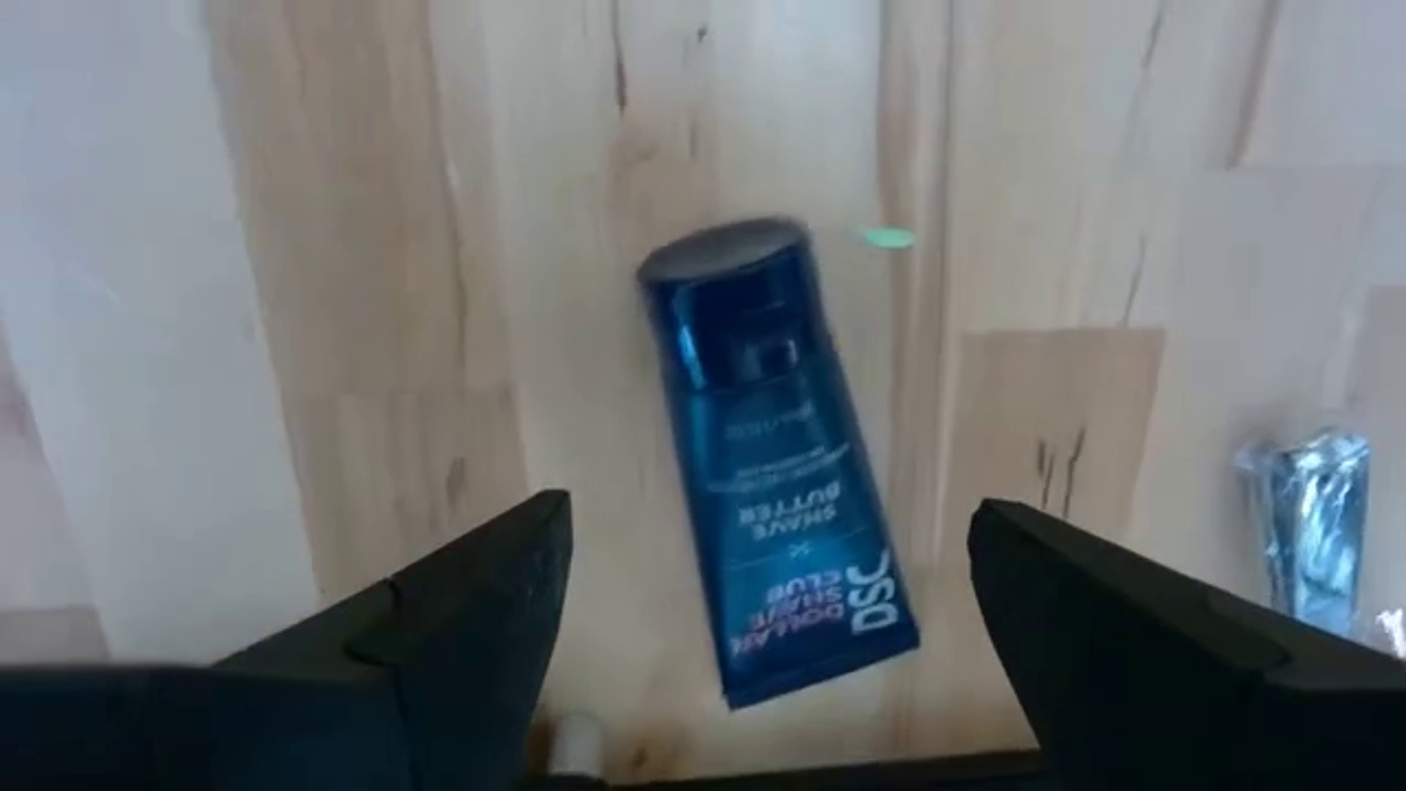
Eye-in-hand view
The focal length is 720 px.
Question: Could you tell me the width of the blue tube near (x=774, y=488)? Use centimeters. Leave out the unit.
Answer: 3

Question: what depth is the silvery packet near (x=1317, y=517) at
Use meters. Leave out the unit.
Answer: 0.15

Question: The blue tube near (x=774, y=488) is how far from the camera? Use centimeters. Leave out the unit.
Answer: 13

